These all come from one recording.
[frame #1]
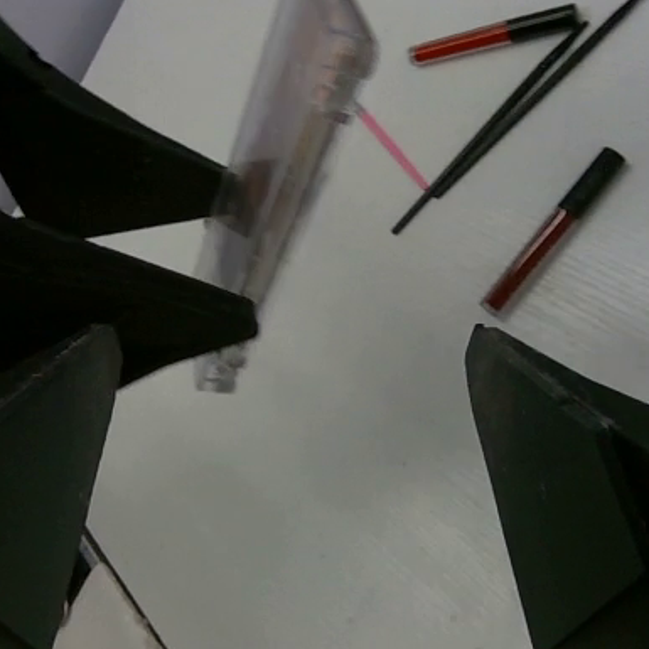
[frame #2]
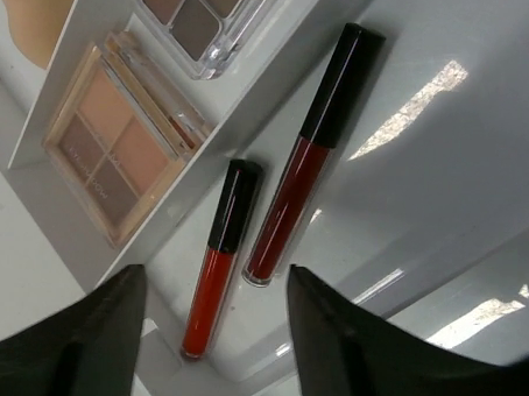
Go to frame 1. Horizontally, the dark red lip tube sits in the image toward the right.
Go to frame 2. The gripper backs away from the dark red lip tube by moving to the left.
